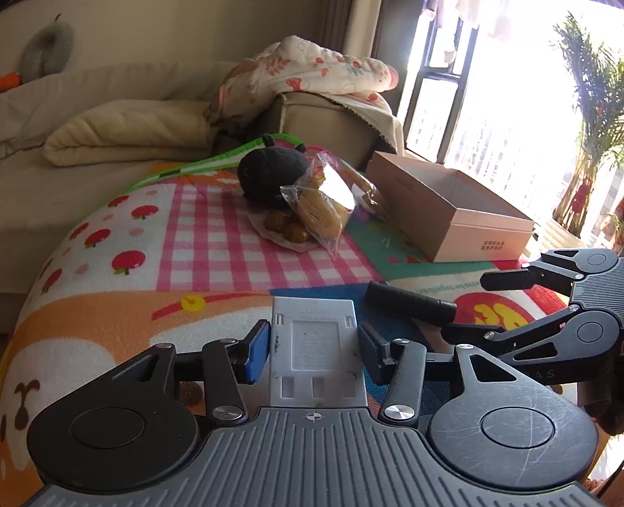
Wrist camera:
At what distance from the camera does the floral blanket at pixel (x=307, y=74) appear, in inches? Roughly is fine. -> ~20 inches
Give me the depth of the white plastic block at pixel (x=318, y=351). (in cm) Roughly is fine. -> ~13 centimetres
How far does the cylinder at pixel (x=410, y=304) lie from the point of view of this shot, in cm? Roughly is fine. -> ~22 centimetres
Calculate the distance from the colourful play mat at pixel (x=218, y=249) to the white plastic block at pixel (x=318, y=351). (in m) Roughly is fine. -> ~0.15 metres
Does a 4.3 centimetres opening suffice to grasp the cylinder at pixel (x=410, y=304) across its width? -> Yes
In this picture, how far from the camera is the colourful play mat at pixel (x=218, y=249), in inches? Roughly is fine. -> ~10 inches
